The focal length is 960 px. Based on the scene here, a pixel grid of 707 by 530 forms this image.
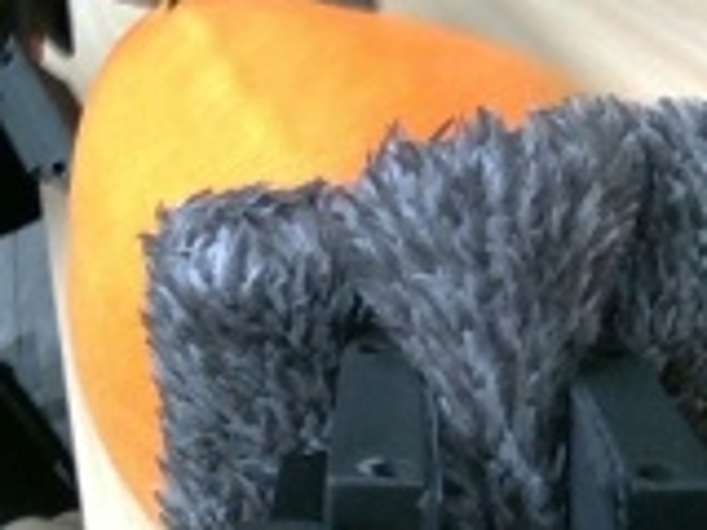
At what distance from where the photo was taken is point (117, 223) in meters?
0.165

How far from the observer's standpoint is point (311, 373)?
0.094 metres

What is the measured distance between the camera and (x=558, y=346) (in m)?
0.087

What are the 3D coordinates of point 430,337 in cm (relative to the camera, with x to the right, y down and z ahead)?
(0.7, 0.7, 8.8)

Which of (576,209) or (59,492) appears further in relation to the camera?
(59,492)

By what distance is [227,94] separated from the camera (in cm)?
15.8

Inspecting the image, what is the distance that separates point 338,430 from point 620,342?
0.031 m

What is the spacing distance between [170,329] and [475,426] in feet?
0.104

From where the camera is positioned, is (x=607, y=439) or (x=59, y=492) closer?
(x=607, y=439)

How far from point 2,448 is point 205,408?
484 mm

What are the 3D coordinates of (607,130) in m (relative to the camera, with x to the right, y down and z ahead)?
(0.024, -0.012, 0.090)

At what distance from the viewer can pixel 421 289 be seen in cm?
8.8

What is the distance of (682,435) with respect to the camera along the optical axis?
0.252 feet

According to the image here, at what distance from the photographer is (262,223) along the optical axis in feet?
0.305

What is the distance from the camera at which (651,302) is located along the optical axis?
93 mm

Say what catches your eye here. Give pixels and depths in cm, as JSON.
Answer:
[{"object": "fur", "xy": [625, 306], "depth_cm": 9.3}]

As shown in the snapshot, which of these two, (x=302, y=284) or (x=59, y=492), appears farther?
(x=59, y=492)
